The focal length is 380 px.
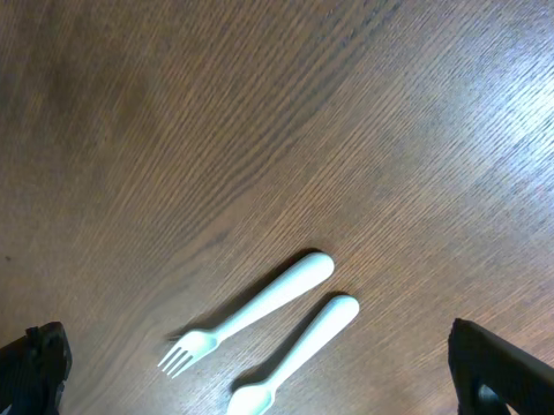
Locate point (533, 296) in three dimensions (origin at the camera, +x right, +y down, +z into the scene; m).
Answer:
(0.174, 0.061, 0.267)

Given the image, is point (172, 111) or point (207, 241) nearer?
point (172, 111)

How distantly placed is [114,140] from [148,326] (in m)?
0.15

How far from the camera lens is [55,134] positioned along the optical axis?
0.21 meters

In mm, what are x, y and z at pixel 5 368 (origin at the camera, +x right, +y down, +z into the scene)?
(-53, 31, 68)

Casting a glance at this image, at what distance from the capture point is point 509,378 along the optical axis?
0.08 meters

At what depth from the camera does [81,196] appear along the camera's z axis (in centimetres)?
23.2

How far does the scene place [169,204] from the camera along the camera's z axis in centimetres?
23.4

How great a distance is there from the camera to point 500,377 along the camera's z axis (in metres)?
0.08

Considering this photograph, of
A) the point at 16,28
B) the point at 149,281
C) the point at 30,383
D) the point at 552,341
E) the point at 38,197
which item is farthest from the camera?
the point at 552,341

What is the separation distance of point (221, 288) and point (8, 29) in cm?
20.0

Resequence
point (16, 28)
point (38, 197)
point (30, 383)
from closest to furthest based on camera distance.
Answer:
1. point (30, 383)
2. point (16, 28)
3. point (38, 197)

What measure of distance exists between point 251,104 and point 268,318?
157 mm

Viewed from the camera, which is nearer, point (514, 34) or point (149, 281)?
point (514, 34)

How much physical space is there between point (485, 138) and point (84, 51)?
0.23 metres

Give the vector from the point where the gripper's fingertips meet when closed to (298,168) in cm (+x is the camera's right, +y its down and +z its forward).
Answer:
(2.0, -5.7, 12.9)

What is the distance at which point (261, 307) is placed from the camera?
0.855 ft

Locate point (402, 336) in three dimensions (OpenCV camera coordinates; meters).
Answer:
(0.092, 0.095, 0.284)

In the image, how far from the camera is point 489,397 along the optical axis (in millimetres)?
85

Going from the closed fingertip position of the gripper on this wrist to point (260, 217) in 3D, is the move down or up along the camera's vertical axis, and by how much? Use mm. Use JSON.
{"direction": "up", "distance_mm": 28}

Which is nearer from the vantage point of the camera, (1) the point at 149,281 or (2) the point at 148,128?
(2) the point at 148,128

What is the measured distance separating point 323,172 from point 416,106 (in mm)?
61

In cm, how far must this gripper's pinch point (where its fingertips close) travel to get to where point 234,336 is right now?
20.4

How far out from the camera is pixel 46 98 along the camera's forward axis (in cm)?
20.4

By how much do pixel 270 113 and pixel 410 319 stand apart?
7.09 inches

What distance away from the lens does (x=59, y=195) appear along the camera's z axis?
0.23 meters

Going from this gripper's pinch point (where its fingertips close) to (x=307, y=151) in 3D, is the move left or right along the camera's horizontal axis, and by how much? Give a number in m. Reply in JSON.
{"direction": "right", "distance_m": 0.025}
